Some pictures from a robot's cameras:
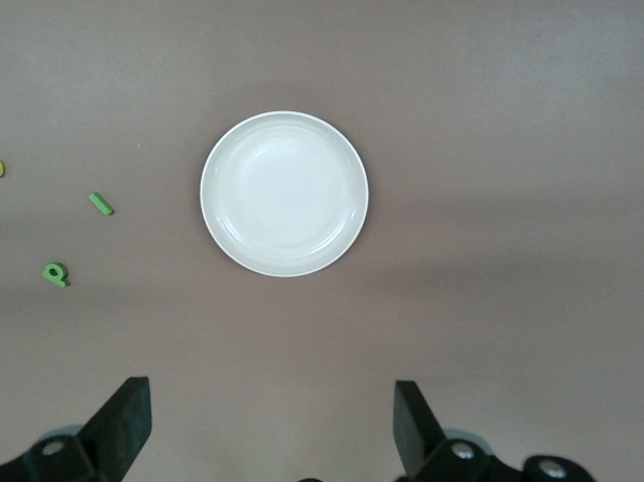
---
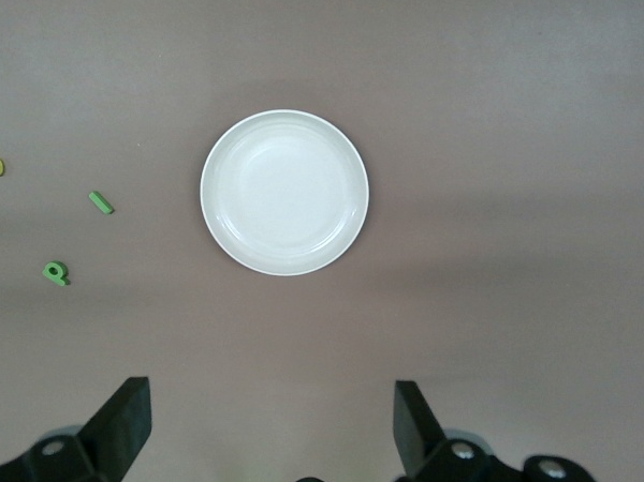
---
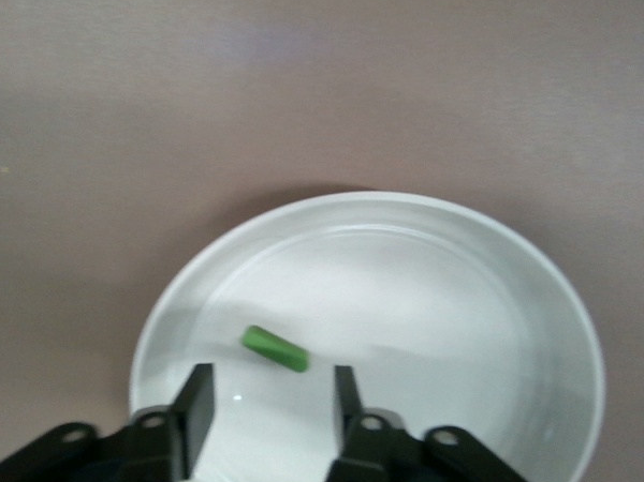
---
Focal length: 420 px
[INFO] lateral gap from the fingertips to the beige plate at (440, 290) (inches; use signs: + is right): 2.8
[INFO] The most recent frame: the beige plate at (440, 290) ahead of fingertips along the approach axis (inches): 0.9
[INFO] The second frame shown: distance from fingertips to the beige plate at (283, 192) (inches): 14.4
